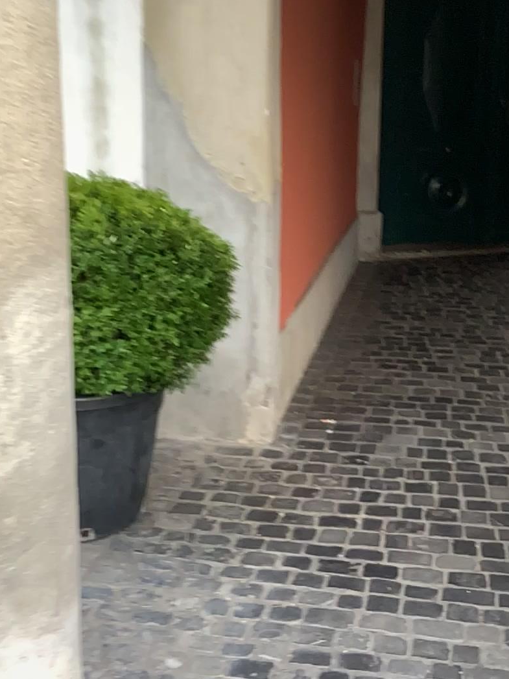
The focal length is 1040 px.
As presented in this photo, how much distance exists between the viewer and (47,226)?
162cm

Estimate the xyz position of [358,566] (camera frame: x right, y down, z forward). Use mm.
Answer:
(283, 612, 2881)

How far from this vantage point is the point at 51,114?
1.58m

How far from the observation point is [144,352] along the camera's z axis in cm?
274

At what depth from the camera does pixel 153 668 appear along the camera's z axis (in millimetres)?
2456

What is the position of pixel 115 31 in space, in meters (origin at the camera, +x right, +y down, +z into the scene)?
(-0.47, -1.02, 3.44)

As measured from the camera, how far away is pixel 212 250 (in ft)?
9.88

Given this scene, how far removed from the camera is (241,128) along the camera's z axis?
11.3 ft

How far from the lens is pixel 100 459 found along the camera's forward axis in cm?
296

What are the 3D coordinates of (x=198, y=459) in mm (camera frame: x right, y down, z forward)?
(-189, 402, 3604)

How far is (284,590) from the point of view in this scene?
277 cm

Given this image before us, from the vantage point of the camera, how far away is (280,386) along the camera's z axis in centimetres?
384
